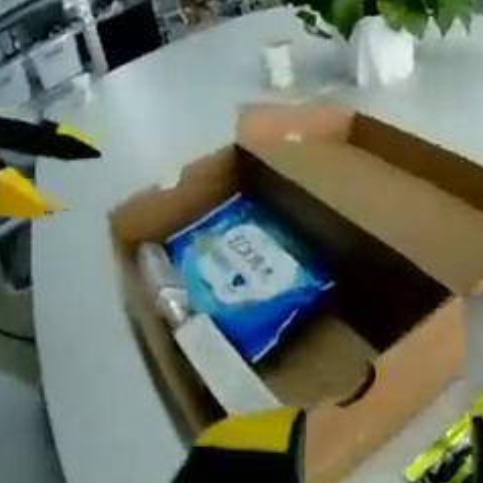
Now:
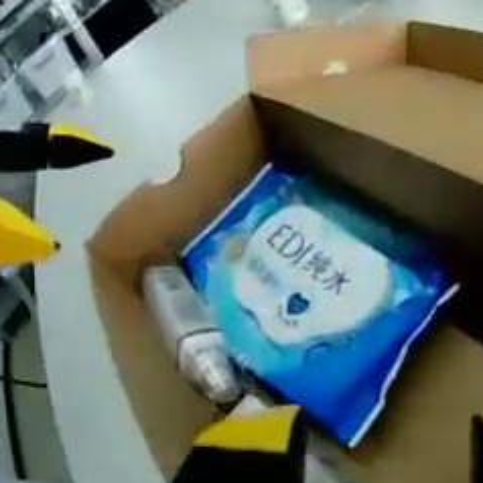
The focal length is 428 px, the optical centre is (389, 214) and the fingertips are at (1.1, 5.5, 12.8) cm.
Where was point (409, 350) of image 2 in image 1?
[297, 313]
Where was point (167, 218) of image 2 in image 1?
[163, 214]
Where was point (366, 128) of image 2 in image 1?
[303, 184]
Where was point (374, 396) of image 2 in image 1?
[272, 336]
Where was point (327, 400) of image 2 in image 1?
[244, 335]
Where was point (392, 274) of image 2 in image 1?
[299, 272]
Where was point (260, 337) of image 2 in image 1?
[210, 297]
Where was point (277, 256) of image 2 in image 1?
[232, 252]
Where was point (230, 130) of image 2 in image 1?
[217, 165]
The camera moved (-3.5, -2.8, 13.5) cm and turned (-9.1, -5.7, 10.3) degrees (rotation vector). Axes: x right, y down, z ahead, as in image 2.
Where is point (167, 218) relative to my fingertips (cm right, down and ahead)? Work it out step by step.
Match in image 1: (163, 214)
Lens distortion: too large to triangulate
Estimated depth ≈ 25.6 cm
Right of the camera ≈ -14.7 cm
Down from the camera ≈ 0.3 cm
From the fingertips = (right, down, depth) − fingertips = (-14.7, 0.3, 25.6) − (1.1, 5.5, 12.8) = (-15.8, -5.2, 12.8) cm
Between the fingers? no
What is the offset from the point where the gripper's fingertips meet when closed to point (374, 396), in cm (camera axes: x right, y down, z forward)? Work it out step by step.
Match in image 1: (272, 336)
Lens distortion: significant, but it mostly cancels in the depth
Without the rotation = (272, 336) rotated by (9.1, 5.7, -10.3) degrees = (336, 278)
Parallax in y = 278 − 396 = -118 px
Pixels from centre = 278 − 214 = 64 px
Depth = (focal length × move down − pixels from centre × move ahead) / parallax = (428 × (-2.8) − 64 × 13.5) / (-118) = (-1198.4 − 864) / (-118) = -2062.4 / (-118) = 17.5 cm
Right of the camera ≈ -0.7 cm
Down from the camera ≈ 8.0 cm
From the fingertips = (right, down, depth) − fingertips = (-0.7, 8.0, 17.5) − (1.1, 5.5, 12.8) = (-1.8, 2.5, 4.7) cm
Between the fingers? no
